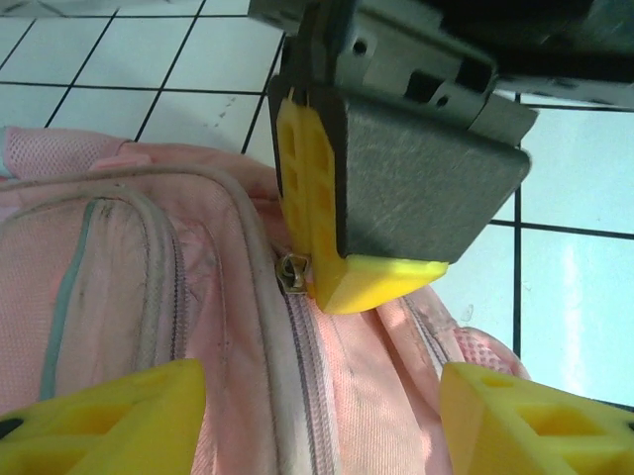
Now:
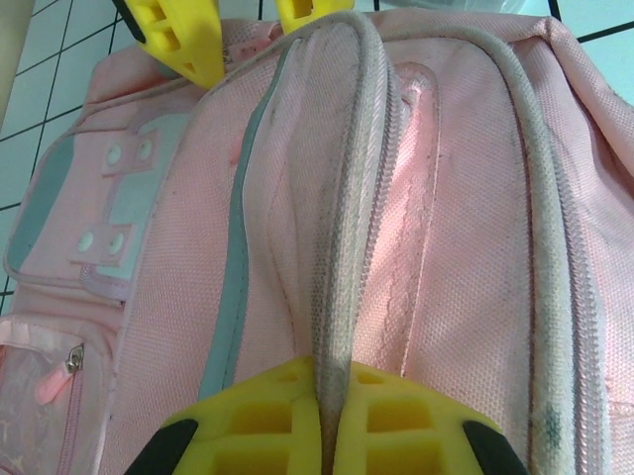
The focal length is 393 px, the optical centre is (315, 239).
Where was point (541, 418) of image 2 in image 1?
out of view
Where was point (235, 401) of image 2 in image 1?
on the gripper
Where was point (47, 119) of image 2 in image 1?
out of view
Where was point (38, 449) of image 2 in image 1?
out of view
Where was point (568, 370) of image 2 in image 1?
out of view
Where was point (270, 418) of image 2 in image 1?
on the gripper
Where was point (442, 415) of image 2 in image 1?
on the gripper
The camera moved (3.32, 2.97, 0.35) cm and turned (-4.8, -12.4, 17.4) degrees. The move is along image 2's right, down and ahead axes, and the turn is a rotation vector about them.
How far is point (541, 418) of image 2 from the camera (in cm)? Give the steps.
Match in image 1: out of view, so can't triangulate
Depth by eye ~ 8.8 cm
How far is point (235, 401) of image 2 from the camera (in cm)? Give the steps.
Match in image 1: it moves with the camera, so can't triangulate
Depth by eye ~ 7.2 cm
